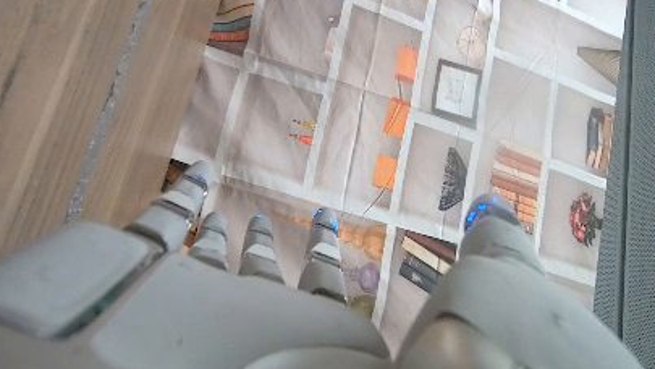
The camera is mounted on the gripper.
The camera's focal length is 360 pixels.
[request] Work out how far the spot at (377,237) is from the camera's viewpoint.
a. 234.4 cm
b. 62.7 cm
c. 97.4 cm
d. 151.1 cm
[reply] b
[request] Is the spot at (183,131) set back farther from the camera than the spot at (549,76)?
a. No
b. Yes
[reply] a
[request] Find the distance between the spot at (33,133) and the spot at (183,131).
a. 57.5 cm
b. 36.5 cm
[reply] b
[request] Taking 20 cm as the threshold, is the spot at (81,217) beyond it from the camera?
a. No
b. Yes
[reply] b
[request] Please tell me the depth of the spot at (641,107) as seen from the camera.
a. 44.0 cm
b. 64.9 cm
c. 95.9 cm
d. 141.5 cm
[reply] d
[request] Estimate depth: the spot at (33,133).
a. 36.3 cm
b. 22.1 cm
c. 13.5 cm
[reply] b
